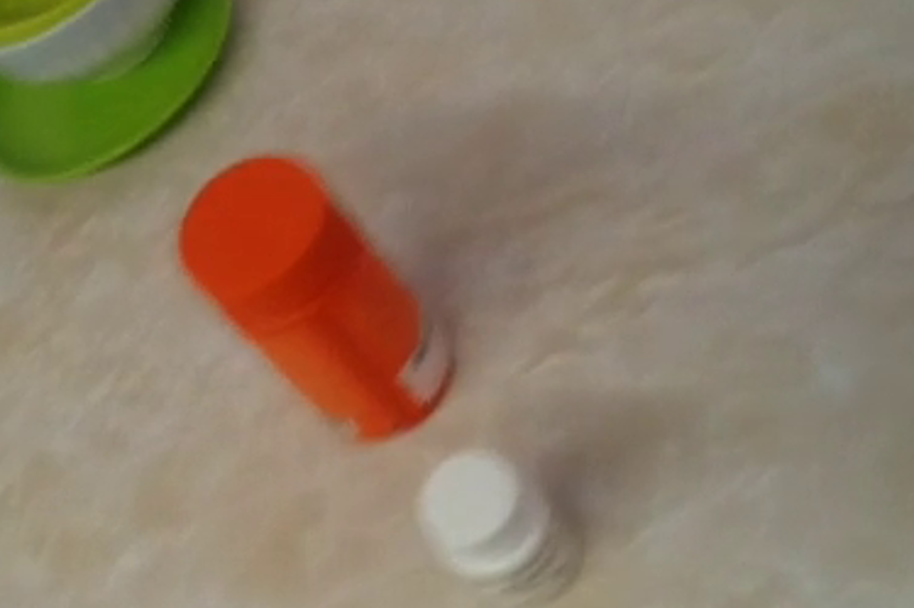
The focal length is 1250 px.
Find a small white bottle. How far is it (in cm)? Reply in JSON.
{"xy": [492, 528], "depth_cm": 33.5}
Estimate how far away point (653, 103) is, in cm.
47.4
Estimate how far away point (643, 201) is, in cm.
45.0
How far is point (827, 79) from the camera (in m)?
0.447
